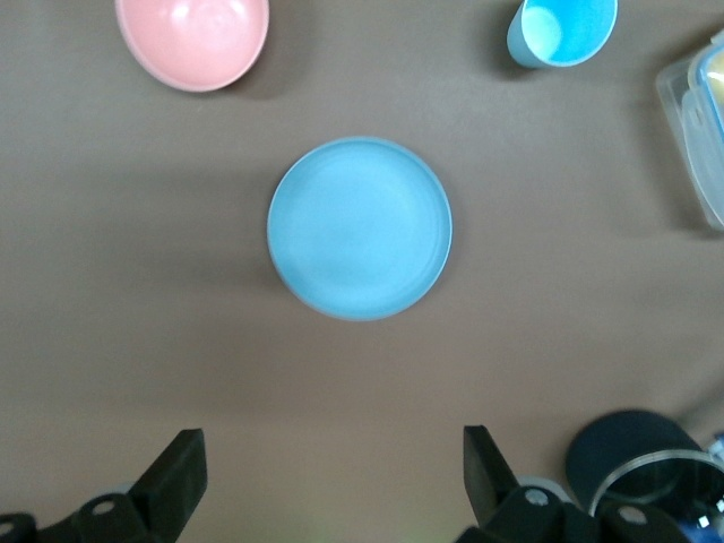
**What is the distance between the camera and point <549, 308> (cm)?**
I'd estimate 51.2 centimetres.

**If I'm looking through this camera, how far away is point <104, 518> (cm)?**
Point <104, 518> sits about 9.9 centimetres away.

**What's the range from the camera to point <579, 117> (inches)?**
It's 17.7 inches away.

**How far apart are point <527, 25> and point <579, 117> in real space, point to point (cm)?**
~10.6 centimetres

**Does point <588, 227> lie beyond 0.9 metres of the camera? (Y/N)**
N

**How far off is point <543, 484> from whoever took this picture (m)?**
I'd say 0.584 metres.

